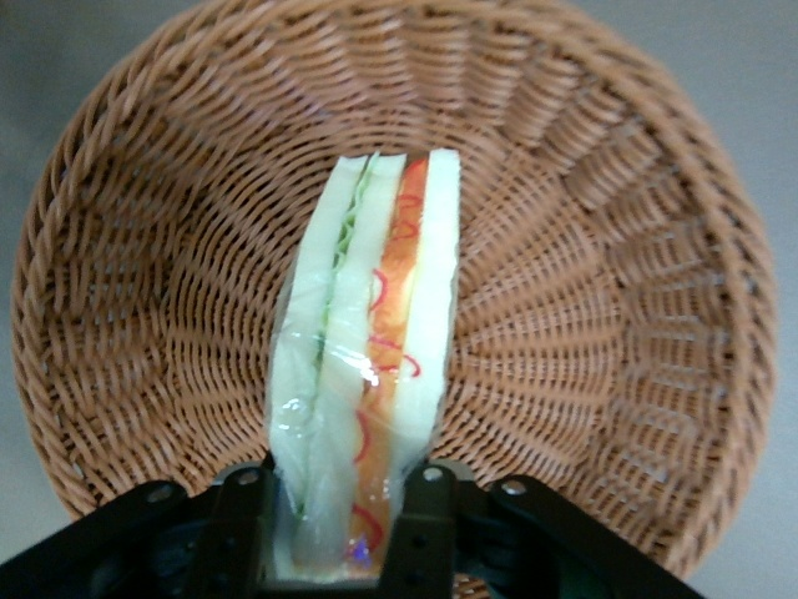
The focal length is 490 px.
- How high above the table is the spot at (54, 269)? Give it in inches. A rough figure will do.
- 2 inches
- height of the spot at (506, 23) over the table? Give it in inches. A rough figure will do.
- 2 inches
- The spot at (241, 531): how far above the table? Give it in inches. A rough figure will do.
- 6 inches
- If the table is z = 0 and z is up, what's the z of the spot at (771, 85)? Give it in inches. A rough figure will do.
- 0 inches
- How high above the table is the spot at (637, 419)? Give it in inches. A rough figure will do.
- 1 inch
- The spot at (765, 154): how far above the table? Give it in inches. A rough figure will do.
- 0 inches
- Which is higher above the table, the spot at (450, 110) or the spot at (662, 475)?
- The spot at (662, 475)
